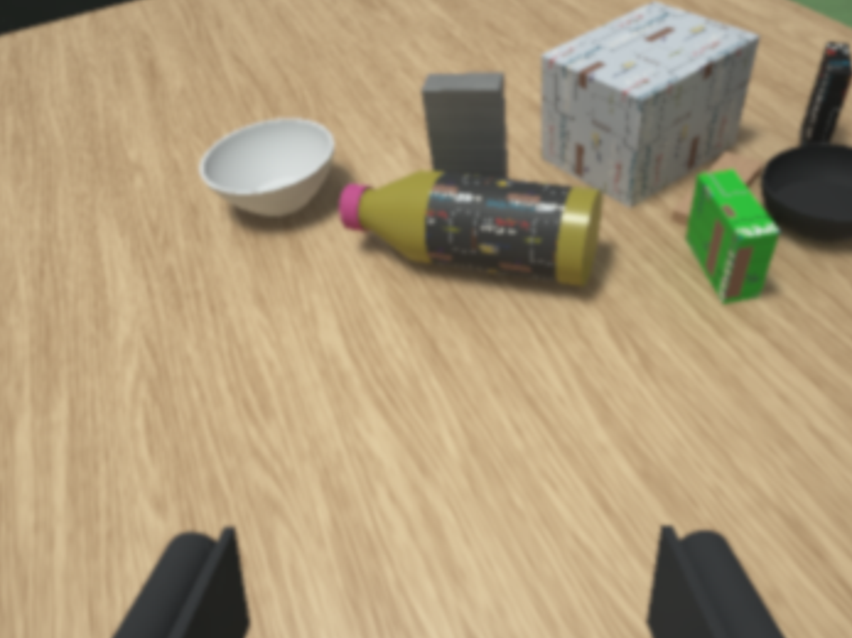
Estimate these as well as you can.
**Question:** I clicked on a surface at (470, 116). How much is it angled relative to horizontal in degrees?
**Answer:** 90

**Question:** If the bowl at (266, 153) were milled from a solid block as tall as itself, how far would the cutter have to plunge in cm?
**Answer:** 3.5

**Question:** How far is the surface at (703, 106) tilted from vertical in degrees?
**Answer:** 0

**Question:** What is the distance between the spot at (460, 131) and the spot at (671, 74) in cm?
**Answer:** 13.5

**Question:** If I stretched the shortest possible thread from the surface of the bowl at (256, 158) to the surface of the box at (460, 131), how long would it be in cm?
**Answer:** 7.8

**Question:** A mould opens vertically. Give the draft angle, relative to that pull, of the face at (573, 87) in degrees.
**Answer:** 0

